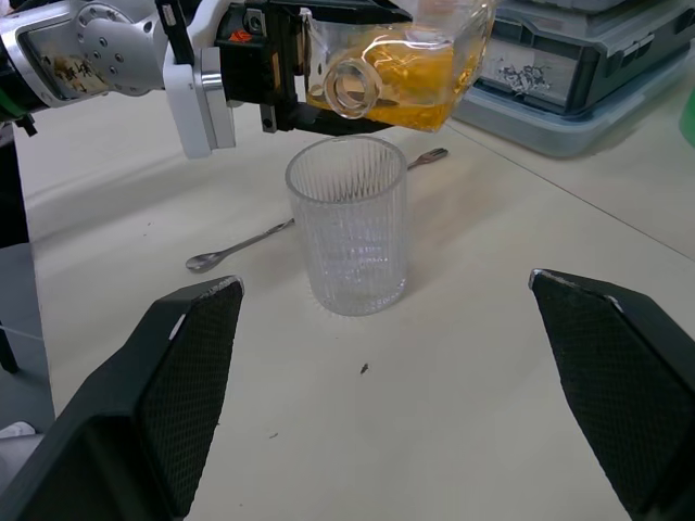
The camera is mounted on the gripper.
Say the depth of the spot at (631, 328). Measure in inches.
2.7 in

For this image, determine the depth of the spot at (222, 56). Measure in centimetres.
22.6 cm

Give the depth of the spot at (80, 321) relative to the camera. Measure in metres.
0.296 m

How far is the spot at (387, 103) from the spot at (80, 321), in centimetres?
25.2 cm

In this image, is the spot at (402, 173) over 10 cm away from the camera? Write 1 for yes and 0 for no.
1

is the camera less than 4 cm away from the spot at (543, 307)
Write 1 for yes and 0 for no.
0

